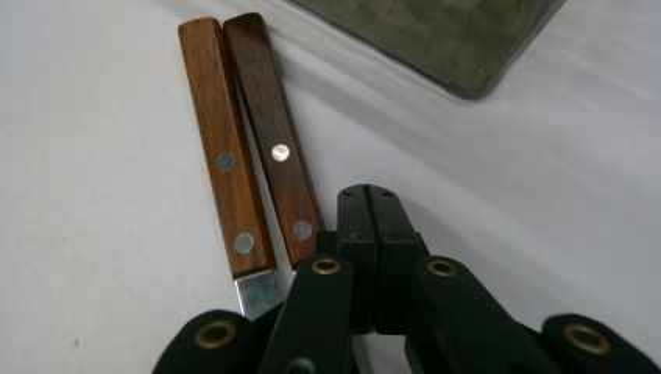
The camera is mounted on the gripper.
Operator: Estimate the true distance between point (45, 328) and point (39, 111). In m, please.
Robot: 0.078 m
Operator: How far back from the lens is point (566, 50)? In m, please.
Robot: 0.131 m
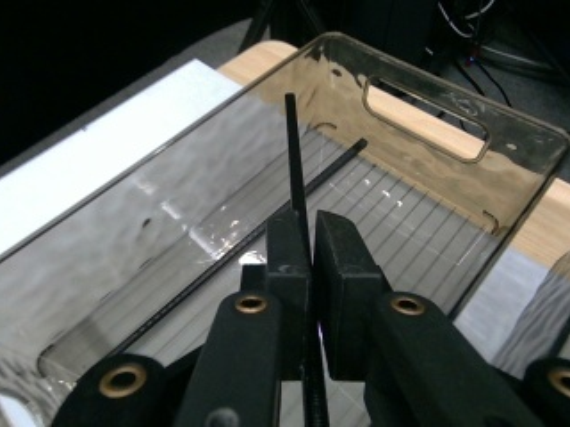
Operator: Estimate the true distance between point (424, 20) and point (180, 164). In m, please.
Robot: 1.090 m
Operator: How far back from the lens is point (6, 395)? In m, please.
Robot: 0.152 m
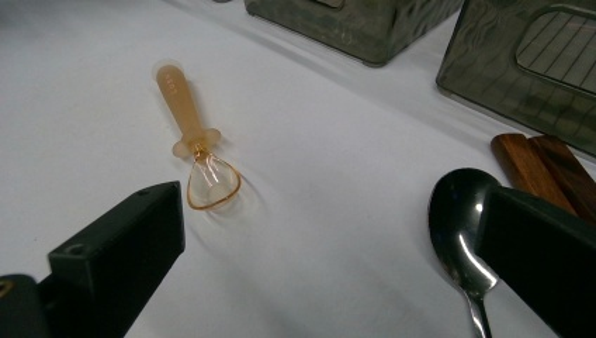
Operator: Estimate the true distance between point (262, 116) and point (582, 151). In m, please.
Robot: 0.175 m
Operator: How far back from the lens is point (63, 37)? In m, please.
Robot: 0.270 m
